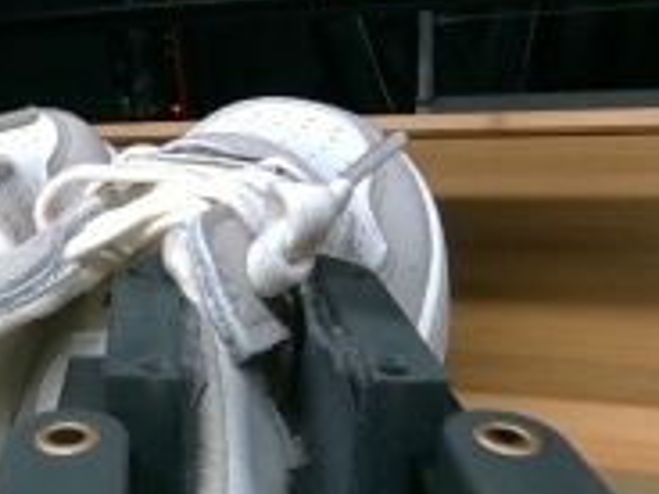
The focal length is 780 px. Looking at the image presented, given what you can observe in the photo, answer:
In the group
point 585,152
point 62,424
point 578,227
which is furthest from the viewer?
point 585,152

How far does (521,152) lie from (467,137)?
26mm

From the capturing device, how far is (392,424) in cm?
7.5

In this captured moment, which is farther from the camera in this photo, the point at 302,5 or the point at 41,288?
the point at 302,5

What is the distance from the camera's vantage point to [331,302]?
8.9 centimetres

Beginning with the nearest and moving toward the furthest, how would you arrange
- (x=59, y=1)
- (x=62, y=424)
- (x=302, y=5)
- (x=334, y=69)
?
1. (x=62, y=424)
2. (x=302, y=5)
3. (x=59, y=1)
4. (x=334, y=69)

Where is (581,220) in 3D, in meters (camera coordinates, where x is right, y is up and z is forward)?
(0.081, 0.009, 0.279)

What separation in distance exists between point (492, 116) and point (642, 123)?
2.31 inches

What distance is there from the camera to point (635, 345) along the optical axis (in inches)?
8.38

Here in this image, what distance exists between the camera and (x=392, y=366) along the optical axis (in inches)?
3.07

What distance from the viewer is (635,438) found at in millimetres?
175

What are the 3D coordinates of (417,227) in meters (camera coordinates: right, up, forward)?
(0.017, 0.004, 0.171)

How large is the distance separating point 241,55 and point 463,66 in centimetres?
56.0

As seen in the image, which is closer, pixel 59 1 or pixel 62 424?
pixel 62 424

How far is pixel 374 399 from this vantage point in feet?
0.245

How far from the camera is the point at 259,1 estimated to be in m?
1.289

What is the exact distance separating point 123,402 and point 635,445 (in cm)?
13.3

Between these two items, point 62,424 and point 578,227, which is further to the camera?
point 578,227

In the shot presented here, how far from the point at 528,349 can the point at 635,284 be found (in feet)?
0.151

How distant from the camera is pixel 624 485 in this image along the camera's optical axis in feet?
0.553

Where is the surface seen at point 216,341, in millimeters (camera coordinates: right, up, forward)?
(-12, -10, 84)

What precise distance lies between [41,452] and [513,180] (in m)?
0.267

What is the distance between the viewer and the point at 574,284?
241 mm
